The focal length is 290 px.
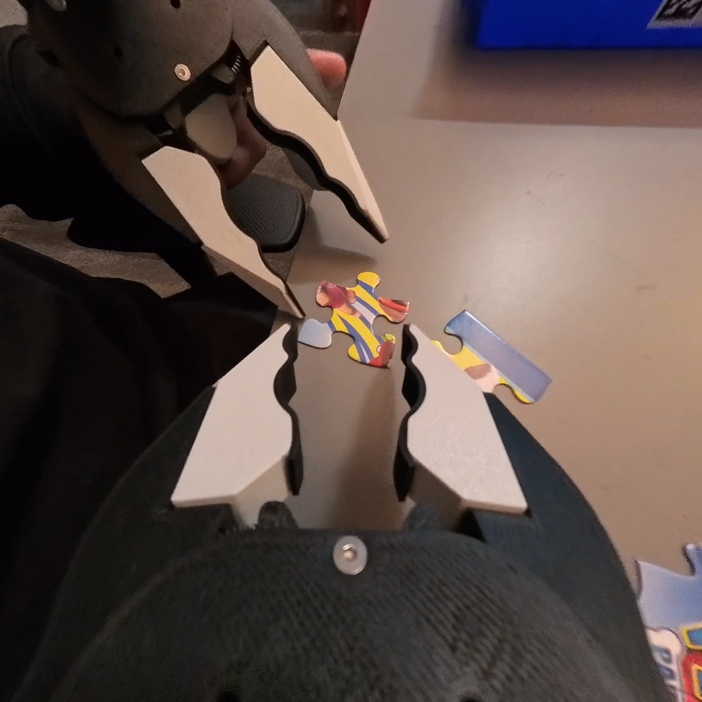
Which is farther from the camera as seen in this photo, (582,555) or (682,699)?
(682,699)

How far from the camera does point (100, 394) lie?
0.630 ft

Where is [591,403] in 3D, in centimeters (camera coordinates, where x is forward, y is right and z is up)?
(15.3, 12.5, -2.7)

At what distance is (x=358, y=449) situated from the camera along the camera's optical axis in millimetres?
159

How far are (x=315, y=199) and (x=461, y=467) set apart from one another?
0.205 metres

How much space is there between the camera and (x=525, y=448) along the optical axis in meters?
0.073

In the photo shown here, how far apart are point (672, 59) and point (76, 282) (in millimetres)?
468

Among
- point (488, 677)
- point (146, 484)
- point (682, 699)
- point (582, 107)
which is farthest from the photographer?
point (582, 107)

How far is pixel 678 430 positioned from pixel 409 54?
0.324 m

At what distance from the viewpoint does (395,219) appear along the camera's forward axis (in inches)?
7.90

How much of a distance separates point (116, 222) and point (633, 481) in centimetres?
41.0

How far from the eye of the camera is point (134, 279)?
1058 millimetres

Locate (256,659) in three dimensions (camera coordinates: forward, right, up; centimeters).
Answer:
(3.9, -1.3, -4.1)

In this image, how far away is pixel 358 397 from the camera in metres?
0.168

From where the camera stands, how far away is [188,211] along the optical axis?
0.140m

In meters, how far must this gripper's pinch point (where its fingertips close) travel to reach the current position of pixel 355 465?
0.076

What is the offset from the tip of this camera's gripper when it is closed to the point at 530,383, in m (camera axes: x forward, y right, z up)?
(0.007, 0.097, -0.032)

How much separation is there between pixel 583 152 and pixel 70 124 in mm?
339

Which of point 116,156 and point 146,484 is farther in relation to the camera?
point 116,156

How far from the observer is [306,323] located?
0.604ft

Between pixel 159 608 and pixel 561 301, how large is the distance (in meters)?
0.208

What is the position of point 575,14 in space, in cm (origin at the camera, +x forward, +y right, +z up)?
(20.8, 15.8, 23.7)

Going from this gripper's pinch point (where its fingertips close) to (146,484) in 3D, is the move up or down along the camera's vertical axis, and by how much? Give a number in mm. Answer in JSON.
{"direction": "down", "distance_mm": 44}

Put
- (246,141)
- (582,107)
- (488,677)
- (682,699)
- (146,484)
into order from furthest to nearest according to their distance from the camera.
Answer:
1. (582,107)
2. (246,141)
3. (682,699)
4. (146,484)
5. (488,677)

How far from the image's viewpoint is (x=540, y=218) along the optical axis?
18.8cm

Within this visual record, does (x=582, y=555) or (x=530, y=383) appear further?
(x=530, y=383)

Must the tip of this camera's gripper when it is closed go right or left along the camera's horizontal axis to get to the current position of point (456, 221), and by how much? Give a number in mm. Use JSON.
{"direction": "right", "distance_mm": 70}
